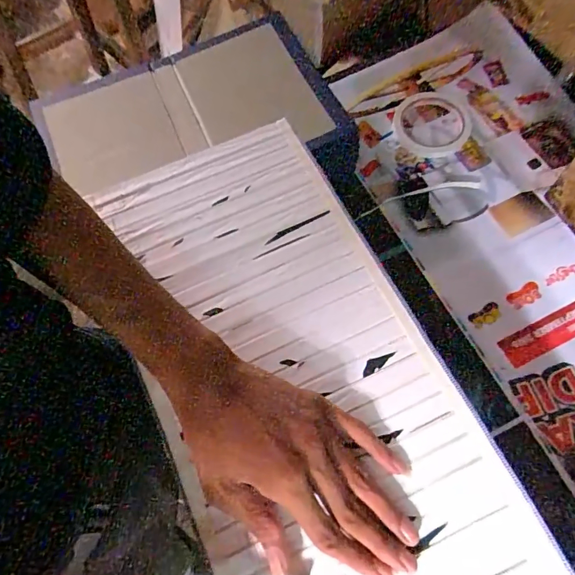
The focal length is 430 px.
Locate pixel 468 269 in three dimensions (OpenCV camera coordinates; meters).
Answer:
(0.201, -0.020, 0.479)

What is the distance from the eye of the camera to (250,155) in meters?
0.39

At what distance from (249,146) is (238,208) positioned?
0.210ft

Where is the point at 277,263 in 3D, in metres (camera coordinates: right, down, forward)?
(-0.008, -0.019, 0.348)

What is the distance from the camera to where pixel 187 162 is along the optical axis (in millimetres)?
393

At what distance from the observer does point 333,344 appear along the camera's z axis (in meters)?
0.32

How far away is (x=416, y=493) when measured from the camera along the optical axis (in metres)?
0.28

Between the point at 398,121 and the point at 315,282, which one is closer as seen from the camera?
the point at 315,282

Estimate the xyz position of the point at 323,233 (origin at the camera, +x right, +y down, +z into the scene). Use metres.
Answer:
(0.029, -0.044, 0.351)

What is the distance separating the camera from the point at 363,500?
0.877 feet

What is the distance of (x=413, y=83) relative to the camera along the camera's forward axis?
583 millimetres

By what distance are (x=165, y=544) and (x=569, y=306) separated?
1.468 feet

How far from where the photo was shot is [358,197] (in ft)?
1.69

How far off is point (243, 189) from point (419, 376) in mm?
212

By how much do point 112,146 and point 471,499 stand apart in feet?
1.58

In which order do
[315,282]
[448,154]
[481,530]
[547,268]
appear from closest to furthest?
[481,530]
[315,282]
[547,268]
[448,154]

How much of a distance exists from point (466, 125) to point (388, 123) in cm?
9.5

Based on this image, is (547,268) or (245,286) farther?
(547,268)

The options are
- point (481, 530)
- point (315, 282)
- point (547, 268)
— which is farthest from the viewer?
point (547, 268)

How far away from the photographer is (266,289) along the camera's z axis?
0.34m

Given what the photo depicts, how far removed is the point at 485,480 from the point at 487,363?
189 mm

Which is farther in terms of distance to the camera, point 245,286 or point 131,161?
point 131,161

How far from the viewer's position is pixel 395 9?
0.52m
